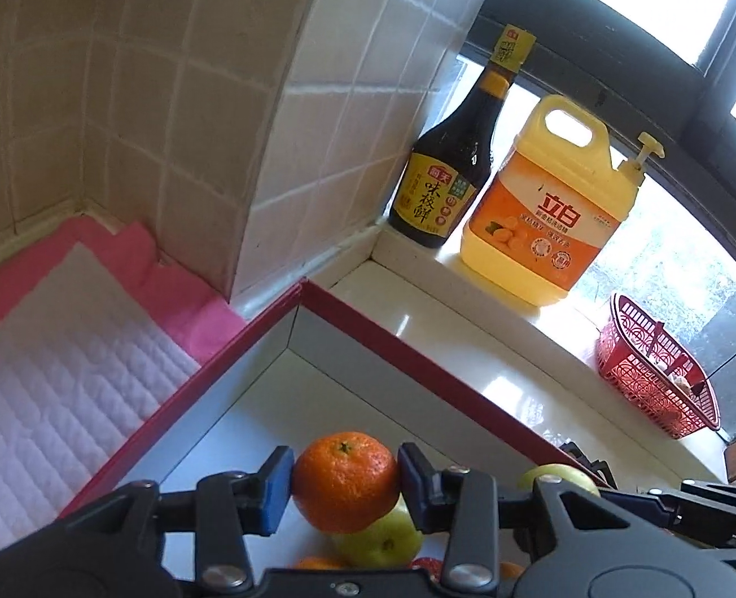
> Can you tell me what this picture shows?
A black gripper is holding an orange citrus fruit over a red-rimmed box with more fruit in it, beside a tiled wall and a bright window.
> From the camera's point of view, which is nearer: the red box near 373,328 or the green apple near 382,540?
It looks like the green apple is nearer.
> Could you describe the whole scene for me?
A gripper with blue-tinted fingertips holds an orange citrus fruit above a white-lined box with a red rim, where other fruit is lying. A dark bottle with a yellow label, a yellow jug with an orange label and a red openwork basket stand along the window ledge. Beige tiles cover the wall, and a white quilted pad lies over something pink on the left.
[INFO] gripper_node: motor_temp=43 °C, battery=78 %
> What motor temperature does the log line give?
The log gives a motor temperature of 43 °C.
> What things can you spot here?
I can see an orange citrus fruit in a gripper, yellow-green fruit, a red-rimmed box, a dark sauce bottle, a yellow jug with a pump, a red basket and a quilted white pad.
